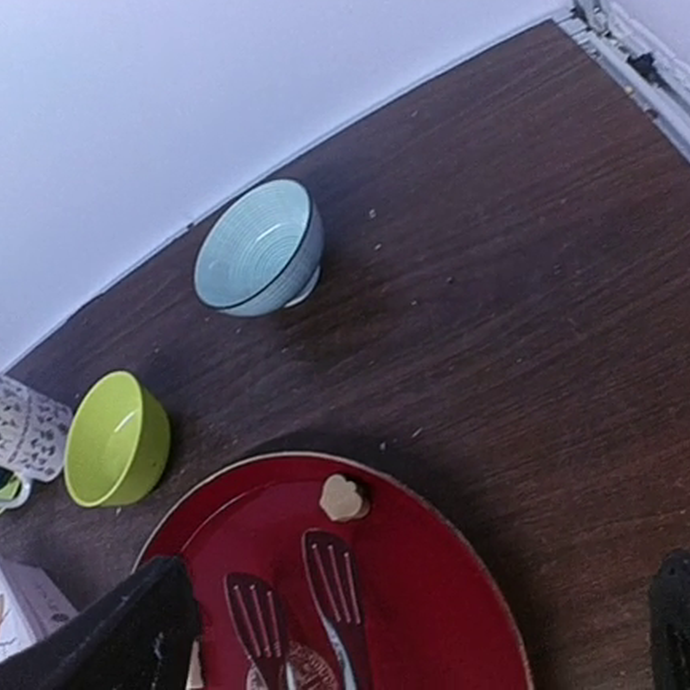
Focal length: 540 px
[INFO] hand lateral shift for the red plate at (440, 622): Right 13 millimetres.
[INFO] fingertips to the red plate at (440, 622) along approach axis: 96 millimetres.
